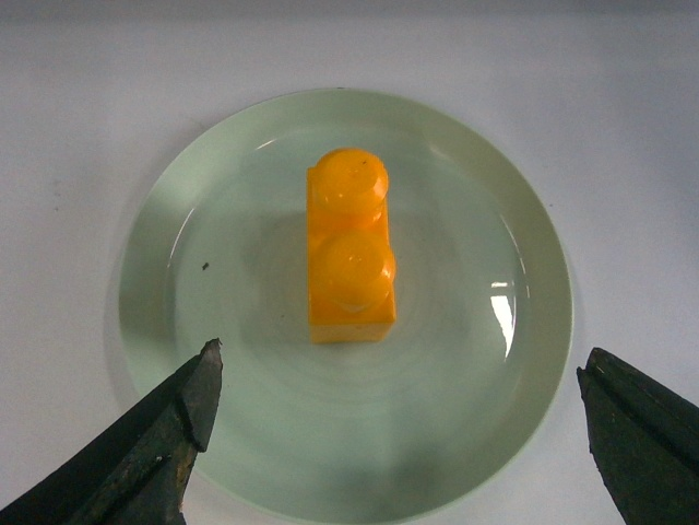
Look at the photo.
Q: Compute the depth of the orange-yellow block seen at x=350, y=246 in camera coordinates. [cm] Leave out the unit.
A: 14.5
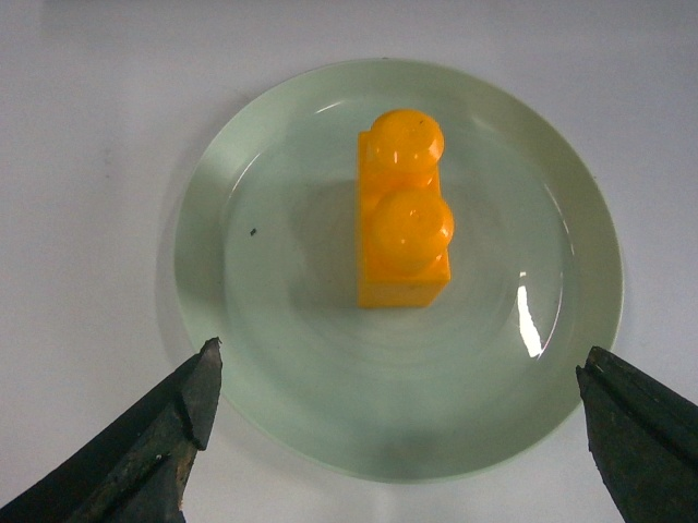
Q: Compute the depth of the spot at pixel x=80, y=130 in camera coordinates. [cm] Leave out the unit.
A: 21.3
